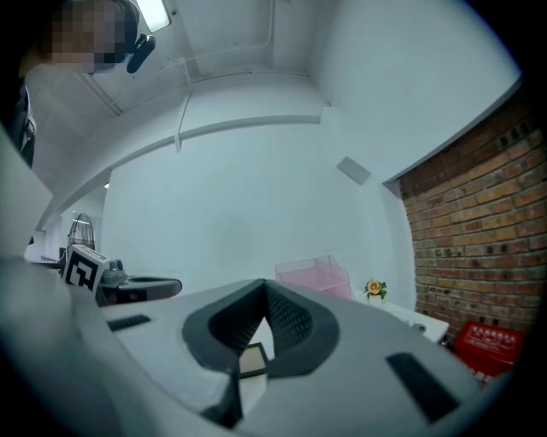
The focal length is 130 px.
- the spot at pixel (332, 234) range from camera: 75.6 centimetres.
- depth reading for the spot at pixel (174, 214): 77.5 centimetres.
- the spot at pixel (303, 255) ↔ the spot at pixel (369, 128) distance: 94.1 centimetres.
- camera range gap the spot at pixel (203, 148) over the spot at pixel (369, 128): 25.8 centimetres.
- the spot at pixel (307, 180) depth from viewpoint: 82.7 centimetres.
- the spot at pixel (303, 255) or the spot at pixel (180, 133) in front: The spot at pixel (303, 255).
